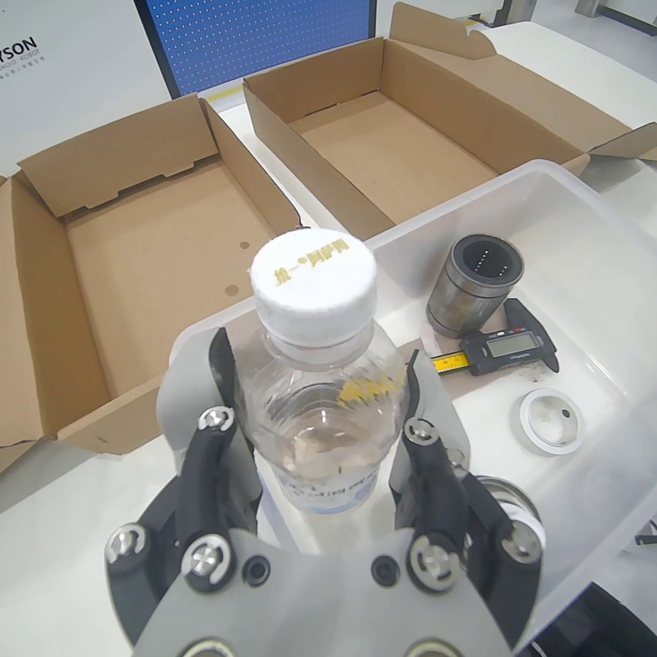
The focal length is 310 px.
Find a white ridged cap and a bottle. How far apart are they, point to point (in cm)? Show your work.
White ridged cap: pixel (314, 279), depth ≈ 8.1 cm
Bottle: pixel (322, 376), depth ≈ 9.8 cm
Difference across the image ≈ 2.7 cm
Depth difference = 9.8 - 8.1 = 1.7 cm
Distance = sqrt(difference across the image^2 + depth difference^2) = sqrt(2.7^2 + 1.7^2) = 3.2 cm
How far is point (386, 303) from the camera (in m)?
0.257
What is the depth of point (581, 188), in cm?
20.4
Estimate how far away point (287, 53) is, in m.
1.949
